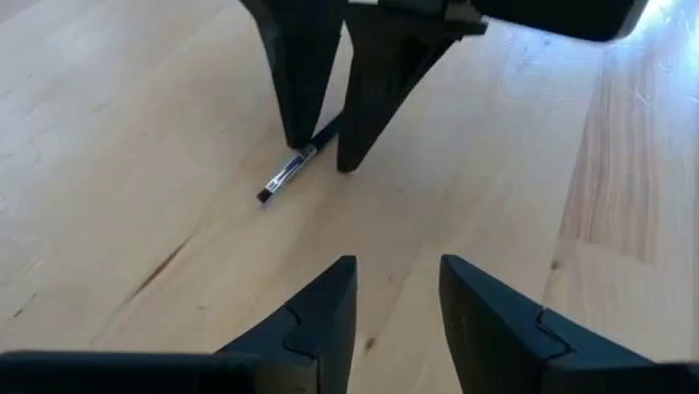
Input: Give me the depth of pixel 30,101. Report lengths in millimeters. Leave out the unit.
Output: 223
Input: What's the camera depth reading for pixel 16,146, in millimeters? Leave out the unit.
Output: 201
Input: Using depth, how far is pixel 16,146 from pixel 658,374, in millimeters? Leave out the unit.
Output: 259
Input: how far behind pixel 486,302, depth-wise, is pixel 128,247, in millimeters? Leave out the unit.
Output: 86
Input: I want to know how far pixel 128,247 is from pixel 209,244. Report lengths in millimeters. Leave out the unit.
Output: 33
Input: How far is it from pixel 30,101 over to pixel 486,302, in millimeters? Leave out the unit.
Output: 263
